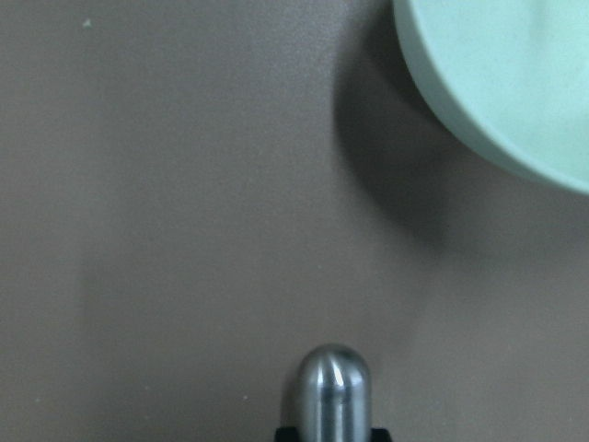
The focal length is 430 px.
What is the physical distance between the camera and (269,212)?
0.164 m

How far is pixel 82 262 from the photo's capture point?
0.159m

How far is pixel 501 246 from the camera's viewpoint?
172mm

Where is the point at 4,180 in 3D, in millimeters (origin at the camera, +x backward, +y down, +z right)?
(-157, -14, -108)

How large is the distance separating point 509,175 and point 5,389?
0.212m

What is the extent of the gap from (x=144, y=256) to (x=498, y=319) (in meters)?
0.143

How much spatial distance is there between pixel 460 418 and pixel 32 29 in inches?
8.79

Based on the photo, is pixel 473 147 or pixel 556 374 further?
pixel 556 374

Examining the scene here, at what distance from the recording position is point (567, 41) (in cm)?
16.7

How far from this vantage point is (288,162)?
164 mm

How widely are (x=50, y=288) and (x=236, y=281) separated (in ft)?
0.226

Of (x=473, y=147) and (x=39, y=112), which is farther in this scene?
(x=39, y=112)

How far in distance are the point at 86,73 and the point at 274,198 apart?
0.084 m

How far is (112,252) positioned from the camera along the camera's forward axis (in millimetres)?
160

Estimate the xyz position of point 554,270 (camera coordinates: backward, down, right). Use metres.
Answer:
(-0.174, 0.021, 0.106)

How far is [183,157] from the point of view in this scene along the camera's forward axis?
161 millimetres

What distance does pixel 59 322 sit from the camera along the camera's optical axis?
0.522 ft

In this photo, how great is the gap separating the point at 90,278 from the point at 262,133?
0.278ft

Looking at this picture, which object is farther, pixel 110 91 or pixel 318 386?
pixel 110 91

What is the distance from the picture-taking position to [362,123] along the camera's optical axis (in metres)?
0.166

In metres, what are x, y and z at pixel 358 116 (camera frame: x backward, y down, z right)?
(-0.166, -0.040, 0.024)
